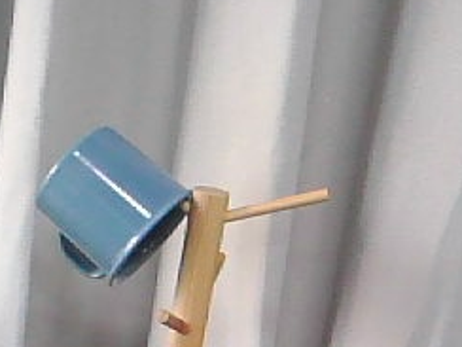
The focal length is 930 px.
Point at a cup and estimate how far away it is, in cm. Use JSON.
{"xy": [112, 203], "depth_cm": 53.2}
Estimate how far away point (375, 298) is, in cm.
65.7
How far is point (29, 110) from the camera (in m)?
0.656
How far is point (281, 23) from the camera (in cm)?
61.8
